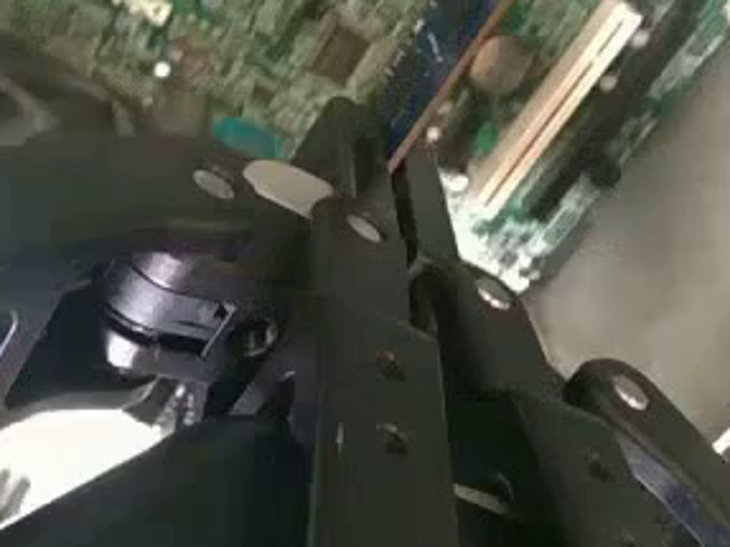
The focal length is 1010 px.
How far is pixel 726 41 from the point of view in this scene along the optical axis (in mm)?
345

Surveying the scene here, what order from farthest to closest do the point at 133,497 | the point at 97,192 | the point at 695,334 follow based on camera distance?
1. the point at 695,334
2. the point at 97,192
3. the point at 133,497

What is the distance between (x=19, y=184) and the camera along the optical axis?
9.5cm

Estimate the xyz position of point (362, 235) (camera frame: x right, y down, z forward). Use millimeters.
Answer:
(0, -5, 124)

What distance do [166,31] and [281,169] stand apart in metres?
0.213

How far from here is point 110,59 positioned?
332 millimetres

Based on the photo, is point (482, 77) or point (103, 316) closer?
point (103, 316)

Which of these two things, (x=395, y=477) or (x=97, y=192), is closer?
(x=395, y=477)

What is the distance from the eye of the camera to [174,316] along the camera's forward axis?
0.110 metres

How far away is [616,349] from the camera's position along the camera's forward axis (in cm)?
33.4

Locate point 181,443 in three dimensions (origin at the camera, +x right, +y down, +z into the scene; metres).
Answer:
(-0.015, 0.014, 0.083)

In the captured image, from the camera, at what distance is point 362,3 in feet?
1.076

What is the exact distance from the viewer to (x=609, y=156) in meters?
0.365

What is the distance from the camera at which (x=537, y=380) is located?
0.112 m

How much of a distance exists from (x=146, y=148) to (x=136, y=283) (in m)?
0.017

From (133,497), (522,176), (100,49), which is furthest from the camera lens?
(522,176)

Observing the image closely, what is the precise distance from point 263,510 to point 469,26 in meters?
0.090

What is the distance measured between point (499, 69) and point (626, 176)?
0.066 metres

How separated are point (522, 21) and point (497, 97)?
0.094ft

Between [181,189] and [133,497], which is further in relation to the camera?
[181,189]

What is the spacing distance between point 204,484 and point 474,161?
0.294 metres

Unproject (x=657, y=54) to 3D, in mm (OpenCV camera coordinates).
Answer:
(100, -75, 343)

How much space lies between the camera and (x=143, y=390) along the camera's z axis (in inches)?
4.43
